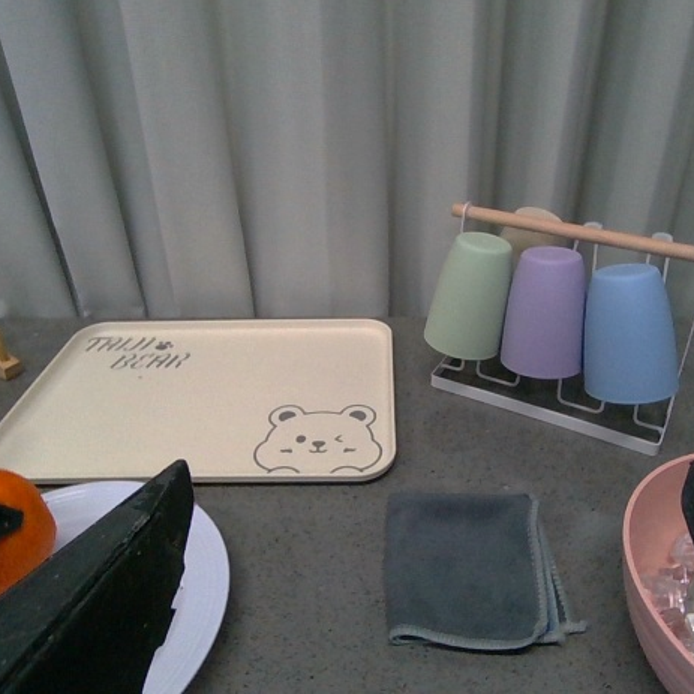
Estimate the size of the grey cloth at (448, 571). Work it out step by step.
Actual span ≈ 12.5 cm
Endpoints: (384, 571), (556, 571)
Apparent span = 556 - 384 = 172 px
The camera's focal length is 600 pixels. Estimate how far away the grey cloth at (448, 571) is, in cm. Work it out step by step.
Depth = focal length · actual span / apparent span = 600 · 12.5 / 172 = 43.6 cm
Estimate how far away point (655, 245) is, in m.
0.525
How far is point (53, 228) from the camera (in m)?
0.732
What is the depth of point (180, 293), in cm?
75.6
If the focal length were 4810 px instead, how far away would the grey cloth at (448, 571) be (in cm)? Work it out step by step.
Depth = focal length · actual span / apparent span = 4810 · 12.5 / 172 = 349.6 cm
